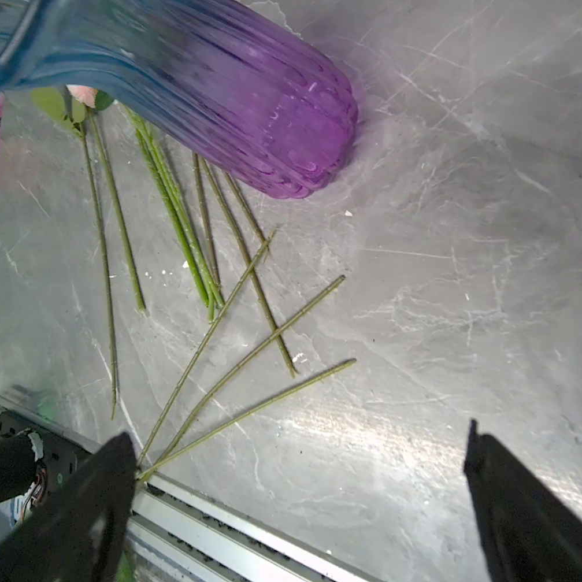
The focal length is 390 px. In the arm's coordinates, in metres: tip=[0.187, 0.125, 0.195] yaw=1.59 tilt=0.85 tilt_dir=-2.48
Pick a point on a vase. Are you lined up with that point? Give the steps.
Vase: at (67, 5)
Spot straight below the gripper: (459, 362)
Gap right in the picture ≈ -0.076 m
Gap up in the picture ≈ 0.130 m
Picture right, in the arm's axes = (cos(yaw), sin(yaw)) = (cos(1.59), sin(1.59)) = (-0.019, 1.000)
Picture up, in the arm's axes = (-sin(yaw), cos(yaw)) = (-1.000, -0.019)
Move = gap right * picture right + gap up * picture up = -0.076 * (-0.019, 1.000) + 0.130 * (-1.000, -0.019) = (-0.129, -0.078) m
Goal = tip + move = (0.187, 0.125) + (-0.129, -0.078) = (0.058, 0.047) m
Distance to move = sqrt((-0.129)^2 + (-0.078)^2) = 0.151 m
Lined up (within 0.02 m)? 0.151 >= 0.02, so no
